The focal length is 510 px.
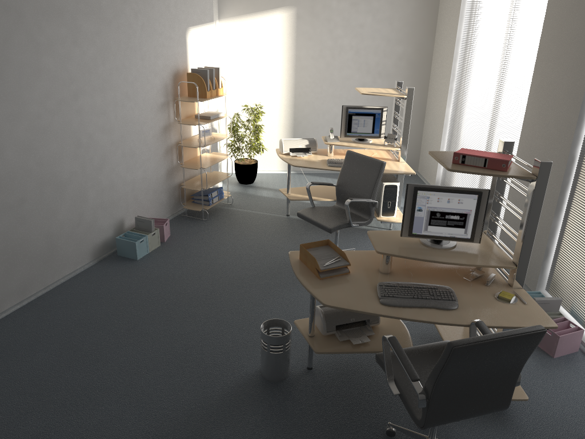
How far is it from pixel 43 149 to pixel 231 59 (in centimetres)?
352

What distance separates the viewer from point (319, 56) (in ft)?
23.2

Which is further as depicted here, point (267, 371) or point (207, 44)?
point (207, 44)

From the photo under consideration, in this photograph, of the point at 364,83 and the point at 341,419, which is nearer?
the point at 341,419

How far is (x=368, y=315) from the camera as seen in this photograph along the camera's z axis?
3.51 meters

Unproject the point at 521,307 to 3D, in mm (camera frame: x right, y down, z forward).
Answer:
(1362, 522, 3016)

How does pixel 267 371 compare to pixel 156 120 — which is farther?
pixel 156 120

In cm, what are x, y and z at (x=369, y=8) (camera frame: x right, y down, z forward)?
(105, -286, 688)

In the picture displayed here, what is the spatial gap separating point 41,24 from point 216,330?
2732 millimetres

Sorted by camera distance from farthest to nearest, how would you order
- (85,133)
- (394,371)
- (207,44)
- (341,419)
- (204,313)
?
(207,44) > (85,133) > (204,313) > (341,419) > (394,371)

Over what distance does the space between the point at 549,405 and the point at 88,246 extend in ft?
13.2

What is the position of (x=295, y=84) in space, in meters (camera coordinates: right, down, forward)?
(0.04, -1.91, 7.21)

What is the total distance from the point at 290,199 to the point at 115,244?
77.9 inches

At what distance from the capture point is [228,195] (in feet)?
20.8

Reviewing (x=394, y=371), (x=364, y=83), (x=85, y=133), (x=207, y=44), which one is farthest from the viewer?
(x=364, y=83)

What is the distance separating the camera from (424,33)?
7047mm

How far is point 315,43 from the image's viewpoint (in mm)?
7010

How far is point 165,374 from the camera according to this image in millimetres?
3472

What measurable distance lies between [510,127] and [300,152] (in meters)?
2.28

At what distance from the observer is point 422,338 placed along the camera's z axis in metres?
3.92

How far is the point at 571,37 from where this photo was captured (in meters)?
4.01

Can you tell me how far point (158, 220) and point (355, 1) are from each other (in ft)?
13.1

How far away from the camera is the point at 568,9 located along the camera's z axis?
13.3 ft
